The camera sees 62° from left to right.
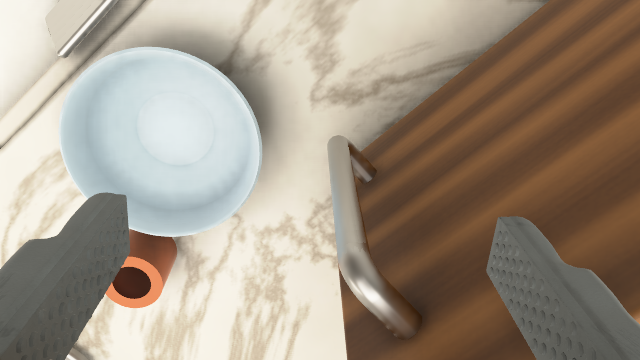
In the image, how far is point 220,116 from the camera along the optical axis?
0.402 metres

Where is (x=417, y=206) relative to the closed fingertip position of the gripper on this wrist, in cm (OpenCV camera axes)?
(5.6, -0.2, 13.0)

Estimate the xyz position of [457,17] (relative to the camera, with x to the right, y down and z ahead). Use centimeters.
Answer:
(10.0, -11.8, 38.7)

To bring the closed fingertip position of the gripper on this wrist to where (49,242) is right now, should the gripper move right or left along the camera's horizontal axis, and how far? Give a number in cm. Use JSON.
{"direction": "left", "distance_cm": 6.2}

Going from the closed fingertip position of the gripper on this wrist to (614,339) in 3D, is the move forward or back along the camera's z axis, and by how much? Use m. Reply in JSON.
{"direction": "back", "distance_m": 0.055}

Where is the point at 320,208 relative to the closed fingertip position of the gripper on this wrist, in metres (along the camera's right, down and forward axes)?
(0.003, 0.007, 0.284)

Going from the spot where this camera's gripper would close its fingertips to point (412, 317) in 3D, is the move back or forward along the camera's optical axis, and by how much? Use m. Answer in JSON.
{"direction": "forward", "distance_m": 0.054}

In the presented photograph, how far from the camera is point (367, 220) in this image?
12.72 inches

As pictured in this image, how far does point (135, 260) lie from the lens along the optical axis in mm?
406

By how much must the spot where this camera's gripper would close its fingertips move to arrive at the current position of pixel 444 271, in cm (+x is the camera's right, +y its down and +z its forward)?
(5.7, 2.4, 7.1)

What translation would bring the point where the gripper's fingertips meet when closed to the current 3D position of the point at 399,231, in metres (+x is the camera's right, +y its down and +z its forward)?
(0.045, 0.011, 0.124)

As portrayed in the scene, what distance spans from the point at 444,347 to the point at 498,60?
229 mm

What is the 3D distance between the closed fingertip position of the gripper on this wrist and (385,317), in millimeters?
70

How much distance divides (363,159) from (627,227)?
0.197 metres

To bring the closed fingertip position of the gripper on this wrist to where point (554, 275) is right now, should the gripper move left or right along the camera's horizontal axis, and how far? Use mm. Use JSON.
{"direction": "right", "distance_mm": 60}

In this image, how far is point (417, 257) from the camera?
0.257 metres

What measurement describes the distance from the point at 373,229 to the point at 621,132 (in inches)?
5.44

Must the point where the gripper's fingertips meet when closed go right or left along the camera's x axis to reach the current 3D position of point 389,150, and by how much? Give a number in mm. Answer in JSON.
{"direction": "right", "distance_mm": 52}

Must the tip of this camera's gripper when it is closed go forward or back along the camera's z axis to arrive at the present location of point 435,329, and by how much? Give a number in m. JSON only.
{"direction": "forward", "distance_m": 0.048}

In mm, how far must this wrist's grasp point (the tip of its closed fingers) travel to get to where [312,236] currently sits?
297
